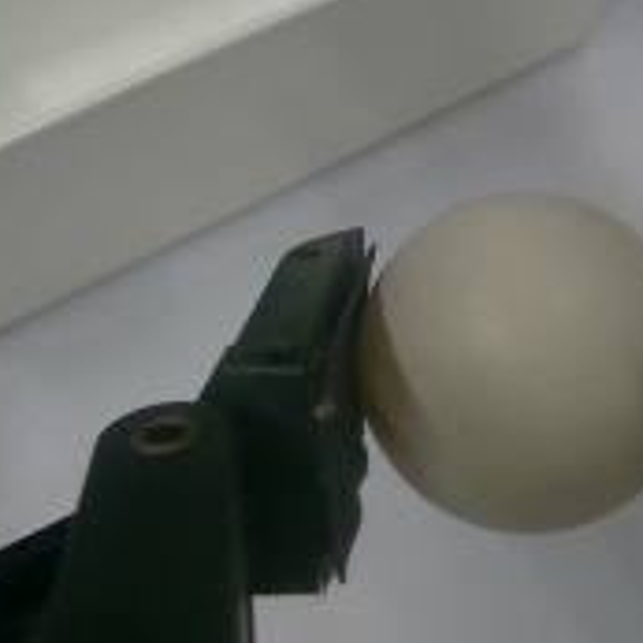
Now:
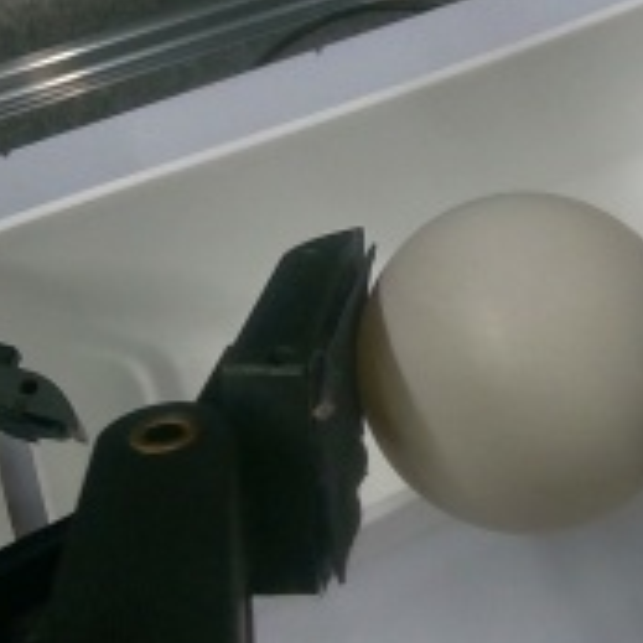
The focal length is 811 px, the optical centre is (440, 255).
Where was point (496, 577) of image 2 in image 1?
[241, 282]
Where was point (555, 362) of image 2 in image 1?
moved
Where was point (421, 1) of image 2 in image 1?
out of view
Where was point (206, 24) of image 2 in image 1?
out of view
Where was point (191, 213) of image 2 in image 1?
out of view
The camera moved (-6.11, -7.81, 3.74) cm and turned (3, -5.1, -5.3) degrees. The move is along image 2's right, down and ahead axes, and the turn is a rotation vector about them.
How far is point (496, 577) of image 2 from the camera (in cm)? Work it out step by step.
Match in image 1: (241, 282)
Lens distortion: small
Corrected for the turn = (241, 282) rotated by (-3, 5.1, 5.3) degrees = (312, 309)
Disparity in y = 309 - 577 = -268 px
Pixels from centre = 309 - 255 = 54 px
Depth = (focal length · move down - pixels from centre · move ahead) / disparity = (811 · (-7.81) - 54 · 3.74) / (-268) = (-6333.91 - 201.96) / (-268) = -6535.87 / (-268) = 24.4 cm
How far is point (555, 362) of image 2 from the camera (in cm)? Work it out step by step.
Match in image 1: it moved, so can't triangulate
Estimated depth ≈ 7.4 cm
